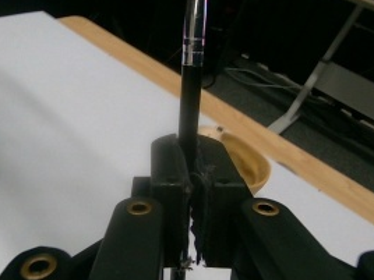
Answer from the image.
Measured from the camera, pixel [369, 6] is 99.5 cm away.
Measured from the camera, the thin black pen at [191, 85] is 9.4 cm away.
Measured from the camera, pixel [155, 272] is 5.2 cm away.
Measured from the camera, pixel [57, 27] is 55.7 cm away.
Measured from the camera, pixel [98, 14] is 149.7 cm away.
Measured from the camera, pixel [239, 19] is 157.2 cm away.
